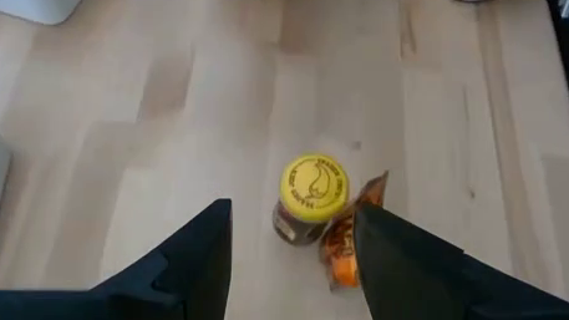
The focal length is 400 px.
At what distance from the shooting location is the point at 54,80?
0.415 m

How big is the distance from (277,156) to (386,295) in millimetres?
324

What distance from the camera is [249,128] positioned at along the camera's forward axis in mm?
417

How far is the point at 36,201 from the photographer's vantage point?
366 millimetres

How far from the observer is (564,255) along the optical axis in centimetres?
39.9

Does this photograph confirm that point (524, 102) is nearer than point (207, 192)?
No

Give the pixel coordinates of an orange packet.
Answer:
(345, 248)

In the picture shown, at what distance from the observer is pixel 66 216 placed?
36.4cm

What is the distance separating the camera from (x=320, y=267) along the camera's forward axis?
37.1 cm

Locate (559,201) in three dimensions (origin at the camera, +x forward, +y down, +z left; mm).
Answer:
(421, 40, -268)

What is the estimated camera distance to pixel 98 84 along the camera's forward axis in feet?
1.375

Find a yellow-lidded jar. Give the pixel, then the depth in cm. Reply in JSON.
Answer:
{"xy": [311, 198], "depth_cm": 28.3}

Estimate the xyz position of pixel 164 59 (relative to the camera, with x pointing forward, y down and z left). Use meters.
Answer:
(0.439, -0.113, 0.135)

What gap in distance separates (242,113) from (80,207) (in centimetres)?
18.5

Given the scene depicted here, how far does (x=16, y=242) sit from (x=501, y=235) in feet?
1.485

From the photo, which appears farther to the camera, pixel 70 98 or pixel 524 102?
pixel 524 102

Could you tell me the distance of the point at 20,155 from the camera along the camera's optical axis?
0.381 m

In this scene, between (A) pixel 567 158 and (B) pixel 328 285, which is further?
(A) pixel 567 158

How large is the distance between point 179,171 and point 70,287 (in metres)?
0.142
